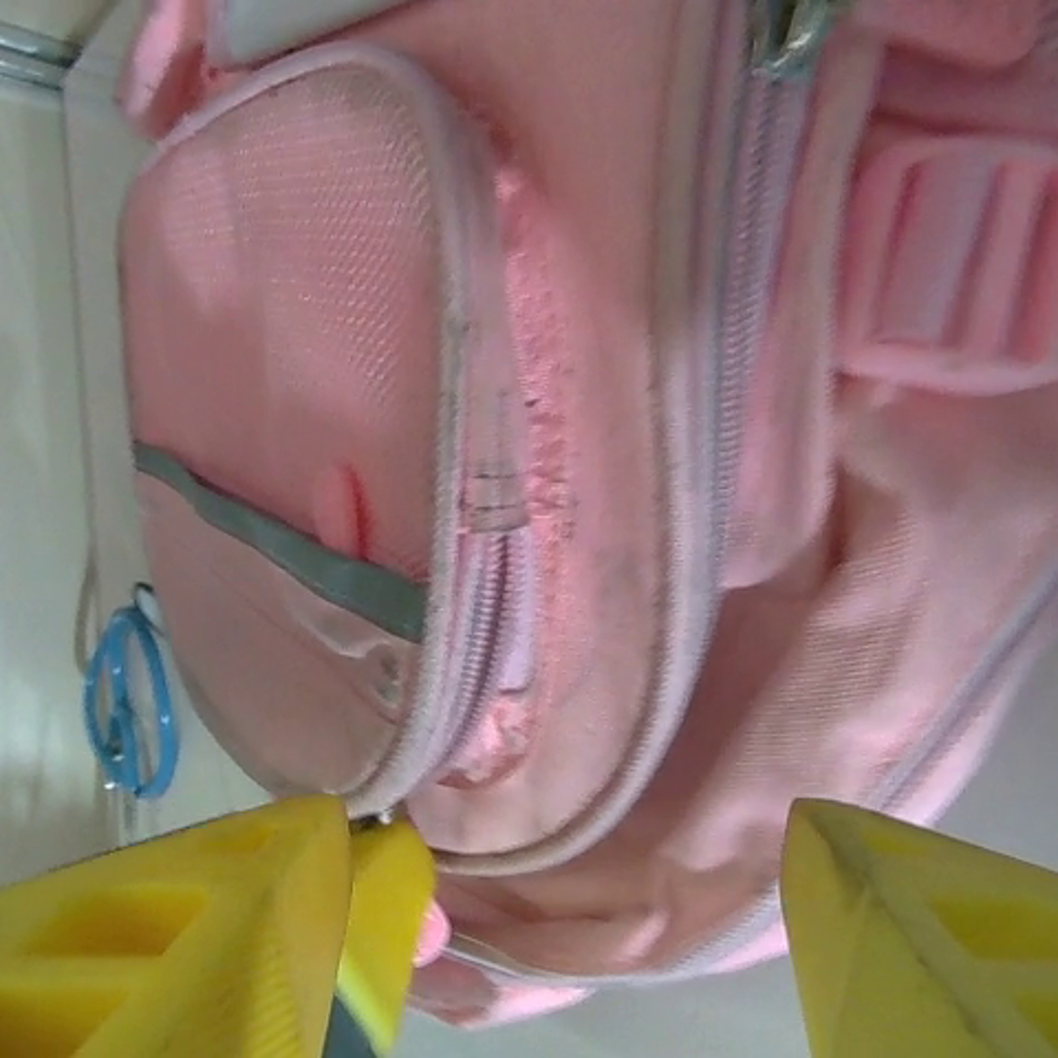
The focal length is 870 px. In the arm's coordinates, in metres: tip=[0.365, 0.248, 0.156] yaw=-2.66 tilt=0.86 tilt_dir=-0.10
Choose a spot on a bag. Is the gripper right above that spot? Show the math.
Bag: pixel (737, 552)
Spot straight below the gripper: (877, 713)
Offset right in the image ≈ -0.018 m
Offset up in the image ≈ 0.028 m
Image right, in the arm's axes = (cos(yaw), sin(yaw)) = (cos(-2.66), sin(-2.66)) = (-0.886, -0.463)
Image up, in the arm's axes = (-sin(yaw), cos(yaw)) = (0.463, -0.886)
Move = offset right × image right + offset up × image up = -0.018 × (-0.886, -0.463) + 0.028 × (0.463, -0.886) = (0.029, -0.016) m
Target = tip + move = (0.365, 0.248) + (0.029, -0.016) = (0.394, 0.232) m
Length of the move = √(0.029² + (-0.016)²) = 0.033 m
Lined up (within 0.02 m)? 0.033 ≥ 0.02, so no
